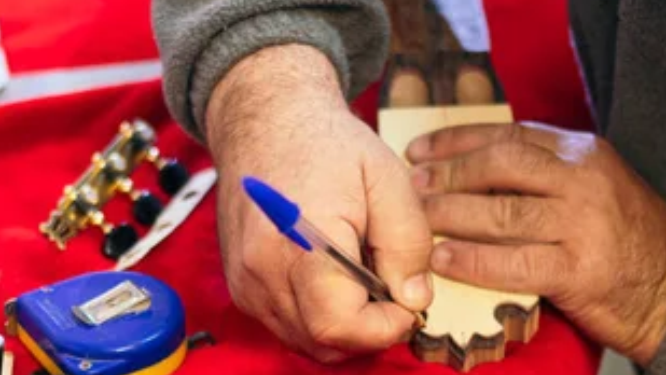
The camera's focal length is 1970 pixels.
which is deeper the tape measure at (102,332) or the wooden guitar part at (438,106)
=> The wooden guitar part
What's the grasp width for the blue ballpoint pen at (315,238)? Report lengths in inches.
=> Roughly 0.5in
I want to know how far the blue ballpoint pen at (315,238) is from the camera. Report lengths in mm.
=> Roughly 1050mm
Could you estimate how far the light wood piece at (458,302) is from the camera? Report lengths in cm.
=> Roughly 110.5cm
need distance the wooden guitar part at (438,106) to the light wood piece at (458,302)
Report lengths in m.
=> Roughly 0.176m
